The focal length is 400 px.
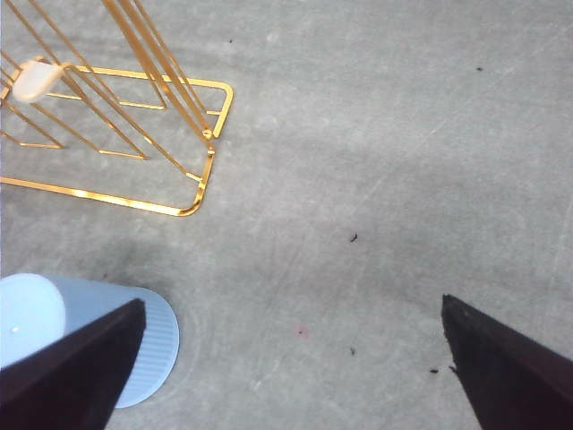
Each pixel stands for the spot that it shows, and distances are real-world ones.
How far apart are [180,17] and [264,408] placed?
14.28 inches

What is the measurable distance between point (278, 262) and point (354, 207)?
0.071 meters

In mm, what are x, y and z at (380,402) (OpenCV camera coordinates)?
(55, 121, 261)

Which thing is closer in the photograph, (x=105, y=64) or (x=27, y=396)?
(x=27, y=396)

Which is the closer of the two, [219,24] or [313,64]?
[313,64]

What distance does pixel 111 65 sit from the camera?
0.391m

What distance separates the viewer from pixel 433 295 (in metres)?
0.280

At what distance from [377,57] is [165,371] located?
0.303 m

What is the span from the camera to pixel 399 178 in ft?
1.030

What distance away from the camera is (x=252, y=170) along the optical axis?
33.2 centimetres

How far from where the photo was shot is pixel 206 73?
375mm

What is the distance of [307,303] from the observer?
0.289 m

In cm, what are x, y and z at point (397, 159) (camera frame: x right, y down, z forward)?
(8.2, -4.3, 32.0)

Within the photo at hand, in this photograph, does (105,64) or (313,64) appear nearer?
(313,64)

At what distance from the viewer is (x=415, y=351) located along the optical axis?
0.269 meters

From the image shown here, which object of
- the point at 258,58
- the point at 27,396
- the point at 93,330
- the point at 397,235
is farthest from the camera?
the point at 258,58

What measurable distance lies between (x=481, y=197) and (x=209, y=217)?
208 mm

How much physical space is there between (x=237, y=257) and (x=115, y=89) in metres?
0.208

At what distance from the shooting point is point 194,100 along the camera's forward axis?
36.5 cm

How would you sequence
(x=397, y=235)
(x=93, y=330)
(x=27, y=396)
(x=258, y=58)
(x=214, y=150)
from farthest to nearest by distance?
1. (x=258, y=58)
2. (x=214, y=150)
3. (x=397, y=235)
4. (x=93, y=330)
5. (x=27, y=396)

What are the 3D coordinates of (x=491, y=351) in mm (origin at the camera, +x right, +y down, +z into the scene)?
(44, 30, 90)

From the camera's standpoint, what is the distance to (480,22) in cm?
35.7

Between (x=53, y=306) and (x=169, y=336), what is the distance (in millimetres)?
96
